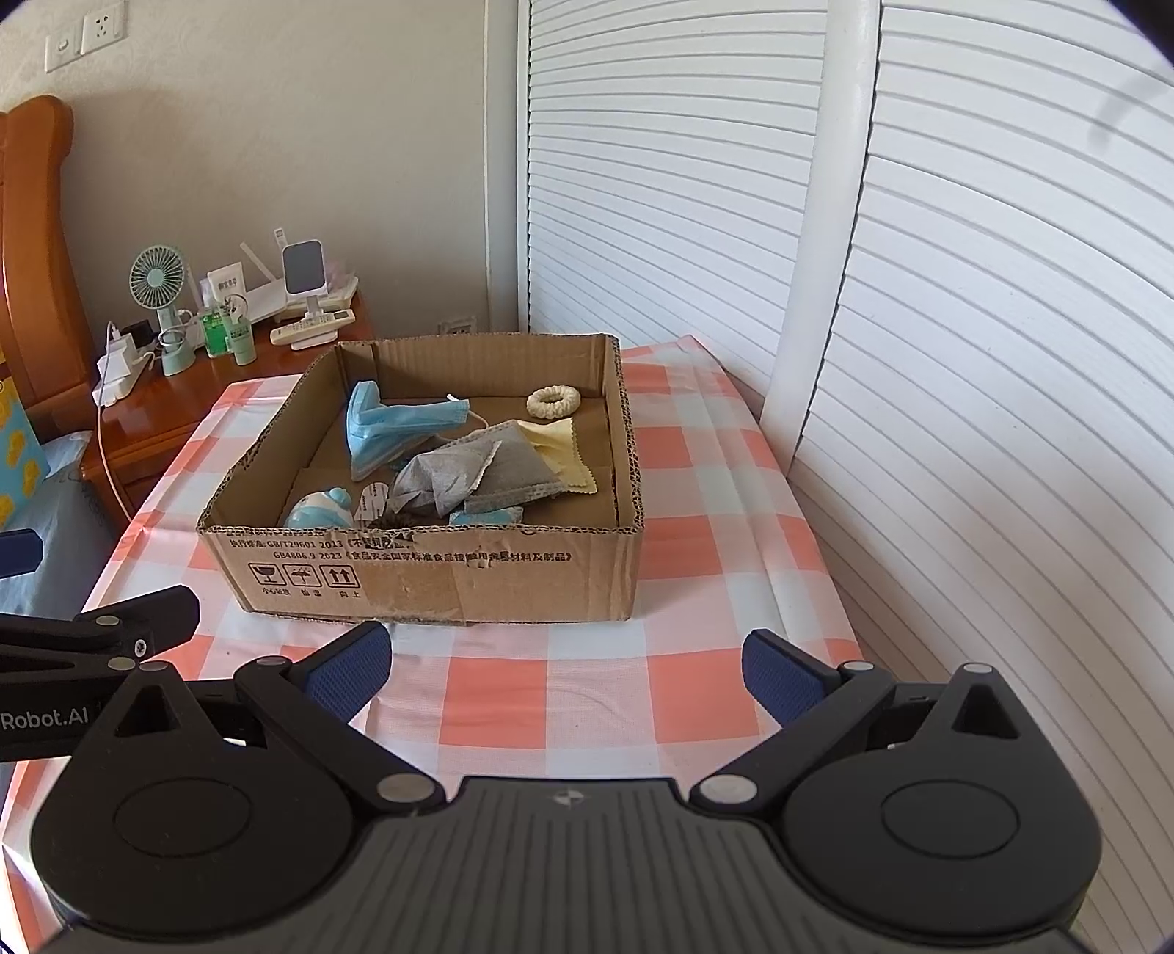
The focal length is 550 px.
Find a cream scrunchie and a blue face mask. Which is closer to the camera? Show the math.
Cream scrunchie: at (552, 401), depth ≈ 47.3 cm
Blue face mask: at (389, 430), depth ≈ 35.7 cm
Compare the depths: 35.7 < 47.3
Answer: blue face mask
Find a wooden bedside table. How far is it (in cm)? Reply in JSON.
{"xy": [147, 412], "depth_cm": 60.4}
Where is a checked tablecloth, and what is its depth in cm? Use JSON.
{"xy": [698, 507], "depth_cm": 38.5}
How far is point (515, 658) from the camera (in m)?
0.295
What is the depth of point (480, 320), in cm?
112.5
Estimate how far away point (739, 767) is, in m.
0.064
